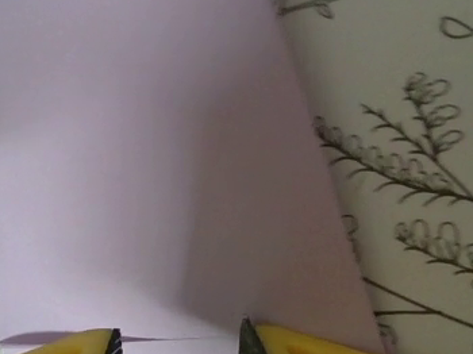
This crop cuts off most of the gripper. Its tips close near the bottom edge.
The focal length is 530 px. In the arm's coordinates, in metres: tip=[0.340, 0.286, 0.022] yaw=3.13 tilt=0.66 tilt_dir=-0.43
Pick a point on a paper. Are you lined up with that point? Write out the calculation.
Paper: at (106, 96)
Spot straight below the gripper: (208, 330)
Error right in the image ~ -0.022 m
Error up in the image ~ 0.044 m
Image right, in the arm's axes = (cos(yaw), sin(yaw)) = (cos(3.13), sin(3.13)) = (-1.000, 0.012)
Image up, in the arm's axes = (-sin(yaw), cos(yaw)) = (-0.012, -1.000)
Move = error right * image right + error up * image up = -0.022 * (-1.000, 0.012) + 0.044 * (-0.012, -1.000) = (0.021, -0.044) m
Goal = tip + move = (0.340, 0.286) + (0.021, -0.044) = (0.361, 0.242) m
Length of the move = sqrt(0.021**2 + (-0.044)**2) = 0.049 m
Lined up (within 0.02 m)? 0.049 >= 0.02, so no
